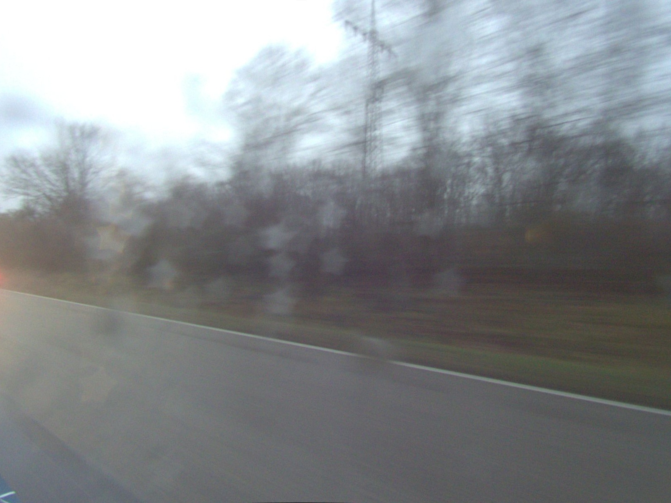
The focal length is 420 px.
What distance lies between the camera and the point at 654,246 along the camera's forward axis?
7520mm

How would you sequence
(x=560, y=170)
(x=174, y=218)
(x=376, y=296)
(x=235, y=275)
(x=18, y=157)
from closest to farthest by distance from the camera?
(x=560, y=170) → (x=376, y=296) → (x=235, y=275) → (x=174, y=218) → (x=18, y=157)

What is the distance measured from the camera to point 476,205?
1056 cm

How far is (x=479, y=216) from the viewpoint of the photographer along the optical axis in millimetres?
9894

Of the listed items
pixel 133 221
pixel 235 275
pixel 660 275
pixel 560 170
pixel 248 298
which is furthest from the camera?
pixel 133 221

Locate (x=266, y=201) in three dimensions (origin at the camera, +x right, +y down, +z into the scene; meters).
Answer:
(-2.91, -2.02, 17.36)

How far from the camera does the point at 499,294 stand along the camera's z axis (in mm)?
8696

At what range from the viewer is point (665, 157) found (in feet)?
26.3

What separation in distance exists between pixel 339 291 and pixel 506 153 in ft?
16.2

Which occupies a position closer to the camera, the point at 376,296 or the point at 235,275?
the point at 376,296

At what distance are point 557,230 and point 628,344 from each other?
8.34 feet

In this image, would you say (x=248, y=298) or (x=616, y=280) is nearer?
(x=616, y=280)

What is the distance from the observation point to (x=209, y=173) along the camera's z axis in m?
16.0

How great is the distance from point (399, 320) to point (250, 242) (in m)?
6.40

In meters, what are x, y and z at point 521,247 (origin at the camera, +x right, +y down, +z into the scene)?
(3.83, -0.08, 8.98)

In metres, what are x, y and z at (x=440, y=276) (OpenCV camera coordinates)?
(2.40, 0.54, 9.80)

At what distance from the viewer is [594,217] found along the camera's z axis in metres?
8.07

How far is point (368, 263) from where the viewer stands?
11807 millimetres

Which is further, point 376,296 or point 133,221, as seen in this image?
point 133,221

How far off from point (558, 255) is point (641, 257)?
1.28m

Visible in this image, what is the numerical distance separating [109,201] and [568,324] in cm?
2180

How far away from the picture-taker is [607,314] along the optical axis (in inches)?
288

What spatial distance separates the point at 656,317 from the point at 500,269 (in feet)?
9.44
